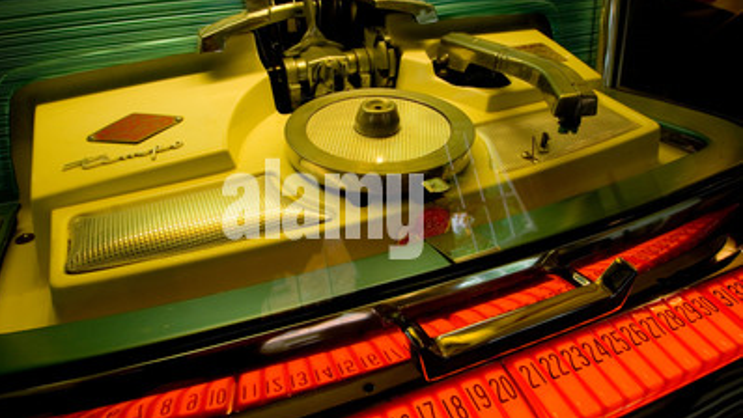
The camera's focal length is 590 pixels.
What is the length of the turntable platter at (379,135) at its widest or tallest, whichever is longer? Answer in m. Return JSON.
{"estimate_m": 0.166}
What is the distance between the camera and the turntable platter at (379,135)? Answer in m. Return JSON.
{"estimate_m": 0.520}
